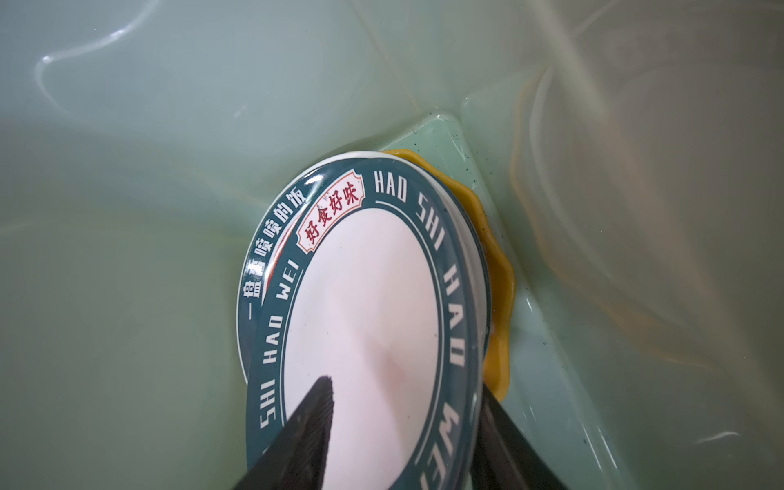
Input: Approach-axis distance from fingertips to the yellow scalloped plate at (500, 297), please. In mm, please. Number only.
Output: 53
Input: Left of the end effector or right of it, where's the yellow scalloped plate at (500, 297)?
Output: right
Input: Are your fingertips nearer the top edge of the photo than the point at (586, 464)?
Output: yes
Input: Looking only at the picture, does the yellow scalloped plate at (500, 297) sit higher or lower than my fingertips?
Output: higher
